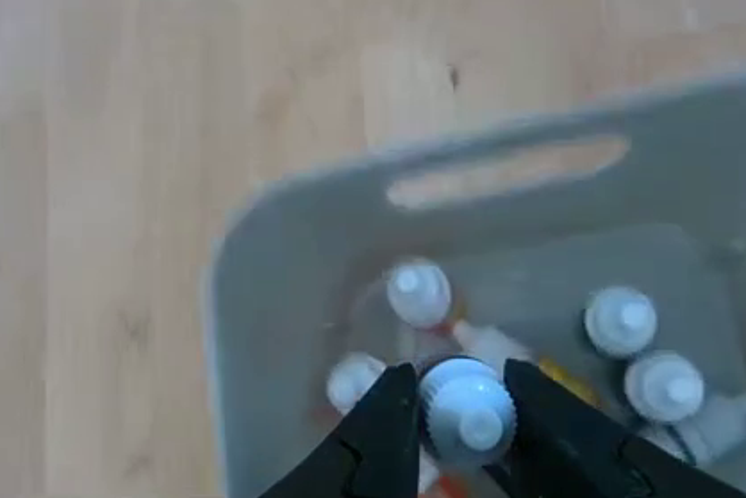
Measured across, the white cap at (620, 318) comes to 2.0 centimeters.
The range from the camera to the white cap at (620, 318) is 16.7 centimeters.
